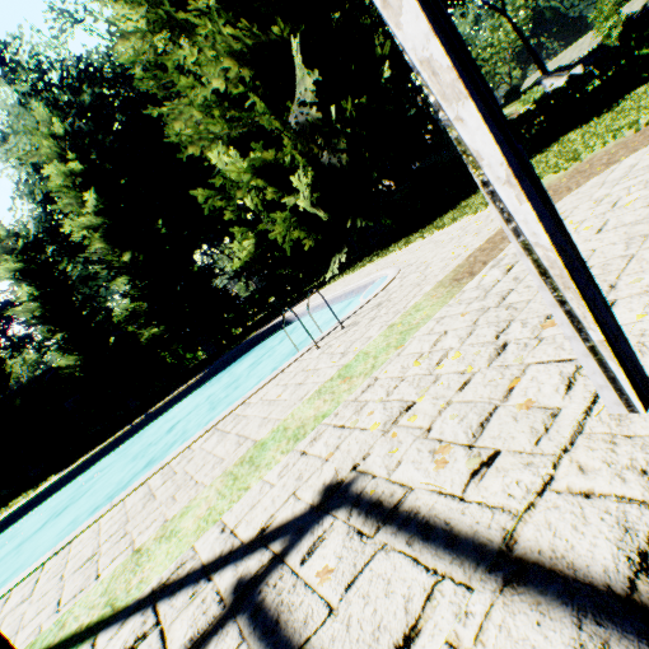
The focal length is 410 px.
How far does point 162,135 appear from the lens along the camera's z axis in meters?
33.2

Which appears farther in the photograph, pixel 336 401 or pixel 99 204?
pixel 99 204

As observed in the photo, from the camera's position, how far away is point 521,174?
5.56 feet

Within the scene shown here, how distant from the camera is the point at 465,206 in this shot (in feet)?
45.9

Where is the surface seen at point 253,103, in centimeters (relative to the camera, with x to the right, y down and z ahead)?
(-321, -1006, 1837)

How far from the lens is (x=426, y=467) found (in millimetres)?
2463

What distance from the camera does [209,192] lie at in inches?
791

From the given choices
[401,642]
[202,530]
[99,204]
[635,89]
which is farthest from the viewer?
[99,204]

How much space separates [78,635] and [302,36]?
20.4m

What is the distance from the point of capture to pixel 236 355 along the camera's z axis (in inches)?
687

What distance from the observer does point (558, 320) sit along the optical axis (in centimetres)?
190

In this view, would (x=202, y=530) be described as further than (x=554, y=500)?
Yes

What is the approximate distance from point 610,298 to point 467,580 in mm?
2308

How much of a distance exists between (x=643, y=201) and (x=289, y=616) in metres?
5.01

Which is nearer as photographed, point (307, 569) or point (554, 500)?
point (554, 500)

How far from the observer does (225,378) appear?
56.1 ft

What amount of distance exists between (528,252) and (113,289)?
39.7 metres

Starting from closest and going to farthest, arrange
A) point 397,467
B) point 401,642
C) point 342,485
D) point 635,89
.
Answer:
point 401,642
point 397,467
point 342,485
point 635,89

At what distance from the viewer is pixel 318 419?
4.30 metres

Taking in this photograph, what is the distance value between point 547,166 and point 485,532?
1143cm

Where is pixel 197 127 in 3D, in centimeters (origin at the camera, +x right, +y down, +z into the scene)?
(-670, -1043, 2146)

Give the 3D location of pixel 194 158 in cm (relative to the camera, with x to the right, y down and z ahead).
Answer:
(-721, -921, 2246)

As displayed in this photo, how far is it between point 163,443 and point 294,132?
14311 mm
